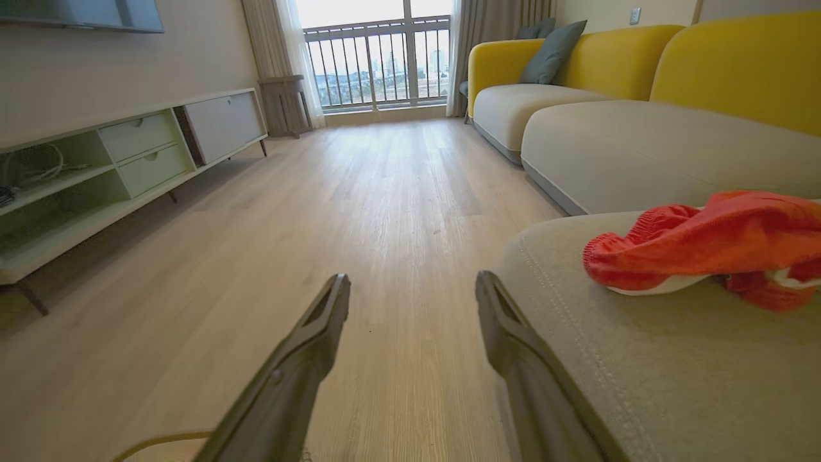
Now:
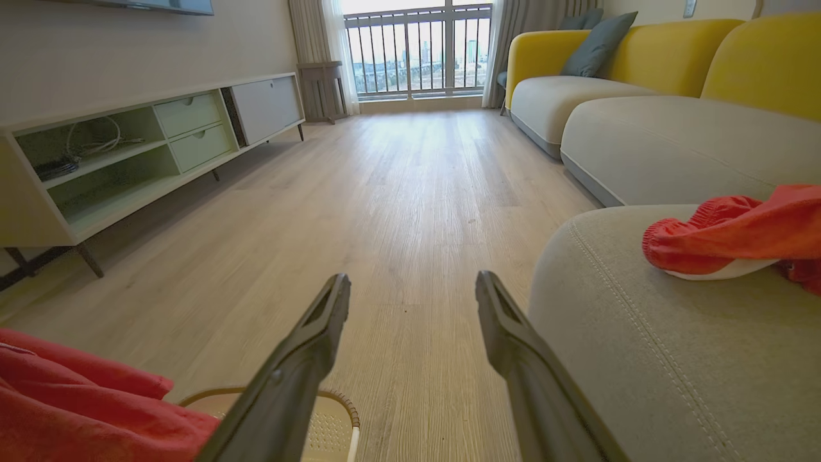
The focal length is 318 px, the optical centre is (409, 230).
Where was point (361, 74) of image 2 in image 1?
[324, 87]
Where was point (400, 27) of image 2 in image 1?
[361, 40]
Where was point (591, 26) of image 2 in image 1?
[545, 35]
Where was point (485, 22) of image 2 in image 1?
[444, 33]
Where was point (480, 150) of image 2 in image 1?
[444, 159]
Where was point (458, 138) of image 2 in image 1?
[423, 148]
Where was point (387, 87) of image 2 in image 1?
[352, 99]
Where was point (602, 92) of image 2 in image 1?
[558, 98]
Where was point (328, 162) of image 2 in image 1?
[292, 177]
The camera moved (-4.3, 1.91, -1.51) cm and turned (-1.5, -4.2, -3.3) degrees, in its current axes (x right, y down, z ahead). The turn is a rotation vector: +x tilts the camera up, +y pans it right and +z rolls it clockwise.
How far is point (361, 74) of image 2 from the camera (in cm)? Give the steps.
Match in image 1: (324, 87)
Lens distortion: small
Without the rotation = (324, 87) rotated by (1.5, 4.2, 3.3) degrees = (356, 75)
Shift in x = 356 - 361 = -5 px, too small to triangulate
Depth ~ 364.5 cm
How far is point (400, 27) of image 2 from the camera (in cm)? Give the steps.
Match in image 1: (361, 40)
Lens distortion: small
Without the rotation = (361, 40) rotated by (1.5, 4.2, 3.3) degrees = (395, 28)
Shift in x = 395 - 400 = -5 px, too small to triangulate
Depth ~ 342.4 cm
